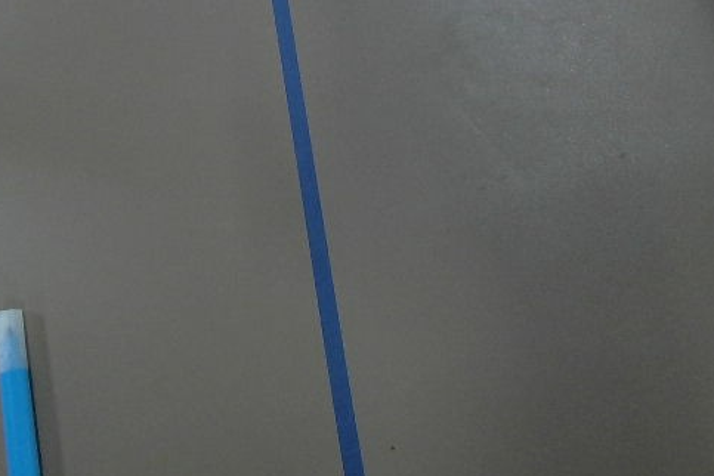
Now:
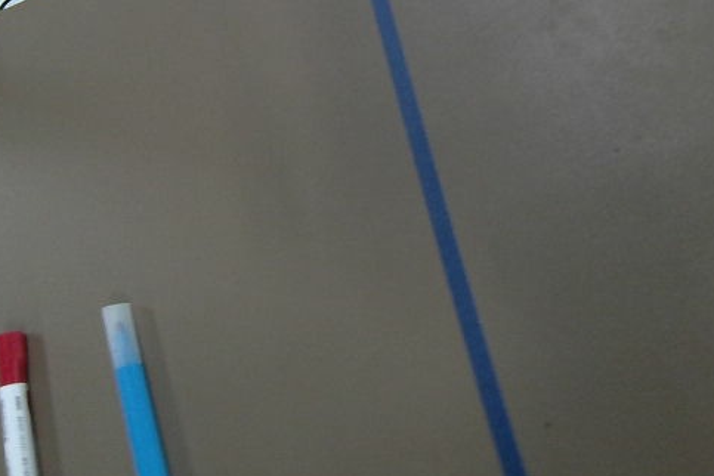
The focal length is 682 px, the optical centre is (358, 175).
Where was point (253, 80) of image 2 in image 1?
[158, 96]
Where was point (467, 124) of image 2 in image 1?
[352, 154]
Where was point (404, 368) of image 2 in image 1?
[272, 387]
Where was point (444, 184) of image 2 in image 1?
[325, 209]
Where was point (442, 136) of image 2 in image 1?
[328, 163]
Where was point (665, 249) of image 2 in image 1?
[520, 285]
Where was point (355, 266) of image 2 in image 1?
[236, 285]
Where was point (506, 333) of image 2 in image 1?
[369, 358]
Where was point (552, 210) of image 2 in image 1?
[421, 242]
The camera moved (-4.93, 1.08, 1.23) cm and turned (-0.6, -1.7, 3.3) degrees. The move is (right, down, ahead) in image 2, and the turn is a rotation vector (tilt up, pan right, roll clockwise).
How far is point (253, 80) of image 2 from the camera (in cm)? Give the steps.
In image 1: (158, 96)
Lens distortion: small
Without the rotation = (158, 96) rotated by (0.6, 1.7, -3.3) degrees = (175, 100)
Parallax in x = 175 − 253 = -78 px
Pixels from centre = 175 − 358 = -183 px
Depth = (focal length × move right − pixels from centre × move ahead) ÷ parallax = (682 × (-4.93) − (-183) × 1.23) ÷ (-78) = (-3362.26 − (-225.09)) ÷ (-78) = -3137.17 ÷ (-78) = 40.2 cm
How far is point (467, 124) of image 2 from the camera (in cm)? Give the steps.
In image 1: (352, 154)
Lens distortion: small
Without the rotation = (352, 154) rotated by (0.6, 1.7, -3.3) degrees = (371, 147)
Parallax in x = 371 − 467 = -96 px
Pixels from centre = 371 − 358 = 13 px
Depth = (focal length × move right − pixels from centre × move ahead) ÷ parallax = (682 × (-4.93) − 13 × 1.23) ÷ (-96) = (-3362.26 − 15.99) ÷ (-96) = -3378.25 ÷ (-96) = 35.2 cm
